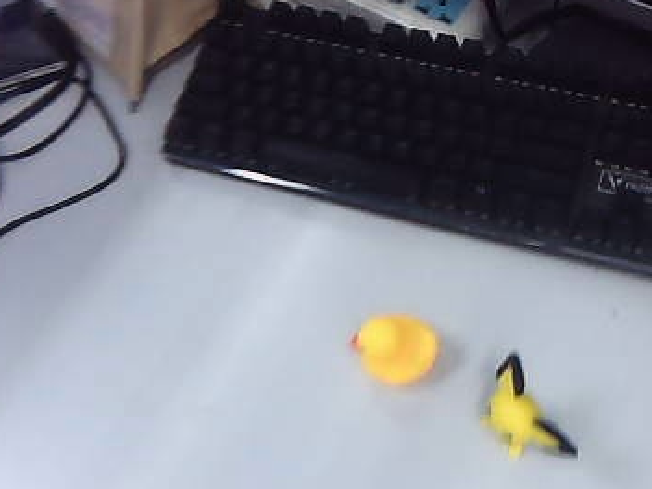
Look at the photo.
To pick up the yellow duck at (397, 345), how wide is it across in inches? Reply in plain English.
To grasp the yellow duck at (397, 345), the gripper must open about 2.0 inches.
